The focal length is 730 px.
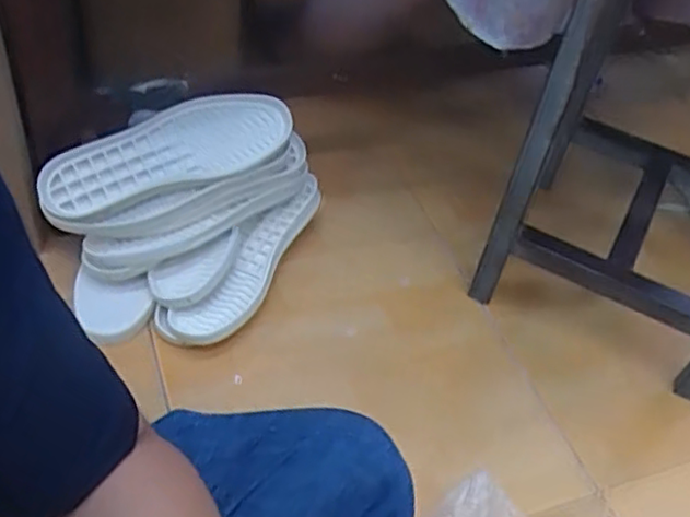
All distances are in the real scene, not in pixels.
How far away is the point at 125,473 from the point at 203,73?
66.9 cm

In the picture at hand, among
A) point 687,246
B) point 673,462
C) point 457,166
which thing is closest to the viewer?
point 673,462

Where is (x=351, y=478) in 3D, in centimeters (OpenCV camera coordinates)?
(0.4, 14.9, 49.4)

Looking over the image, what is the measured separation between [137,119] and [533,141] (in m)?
0.447

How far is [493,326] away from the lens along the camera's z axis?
3.025ft

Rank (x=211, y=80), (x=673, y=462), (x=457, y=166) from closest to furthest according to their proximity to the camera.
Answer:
(x=673, y=462) → (x=211, y=80) → (x=457, y=166)

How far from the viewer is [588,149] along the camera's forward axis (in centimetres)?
103.8

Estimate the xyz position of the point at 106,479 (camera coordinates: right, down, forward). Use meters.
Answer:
(-0.107, 0.099, 0.324)

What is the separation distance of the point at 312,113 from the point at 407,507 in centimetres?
73.7

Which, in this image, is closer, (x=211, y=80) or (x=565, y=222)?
(x=211, y=80)

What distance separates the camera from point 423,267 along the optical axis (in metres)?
0.959

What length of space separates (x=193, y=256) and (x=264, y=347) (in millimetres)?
137

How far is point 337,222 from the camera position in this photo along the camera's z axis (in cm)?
98.9

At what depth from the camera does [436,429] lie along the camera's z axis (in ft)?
2.510

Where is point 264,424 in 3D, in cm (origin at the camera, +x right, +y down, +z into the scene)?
(-6.0, 12.3, 53.8)

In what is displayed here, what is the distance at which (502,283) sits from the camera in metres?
0.952

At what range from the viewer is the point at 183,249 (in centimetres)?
85.8

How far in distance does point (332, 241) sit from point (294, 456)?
0.510 meters

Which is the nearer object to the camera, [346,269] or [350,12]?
[346,269]

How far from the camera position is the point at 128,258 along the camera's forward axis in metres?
0.839

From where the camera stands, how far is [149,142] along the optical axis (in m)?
0.850

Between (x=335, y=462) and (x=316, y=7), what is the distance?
2.650ft

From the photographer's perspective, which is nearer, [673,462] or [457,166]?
[673,462]
